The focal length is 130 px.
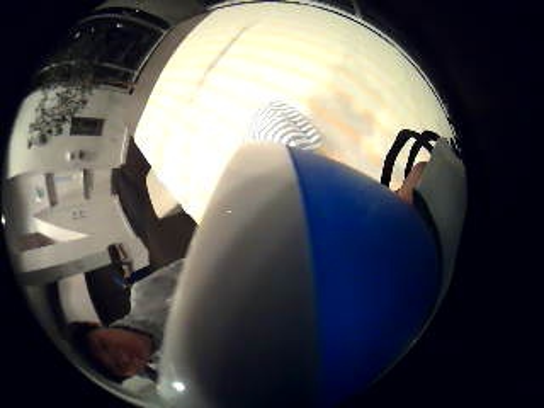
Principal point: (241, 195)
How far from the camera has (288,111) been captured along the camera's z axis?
0.607 feet
